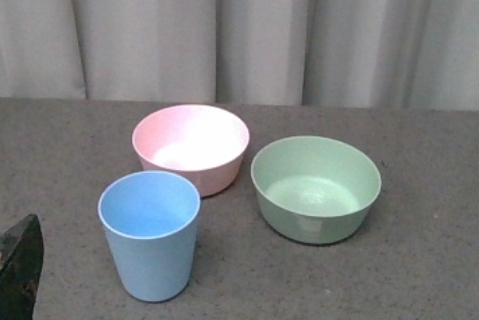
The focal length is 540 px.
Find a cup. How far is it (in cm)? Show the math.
Pixel: (149, 209)
Endpoints: (136, 297), (154, 170)
Size in pixels = √((154 − 136)² + (297 − 170)²) = 128 px
True size ≈ 10.1 cm
Distance from the camera = focal length × true size / size in pixels = 540 × 10.1 / 128 = 42.6 cm
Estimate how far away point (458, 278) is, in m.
0.449
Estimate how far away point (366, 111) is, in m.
0.689
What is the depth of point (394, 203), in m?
0.532
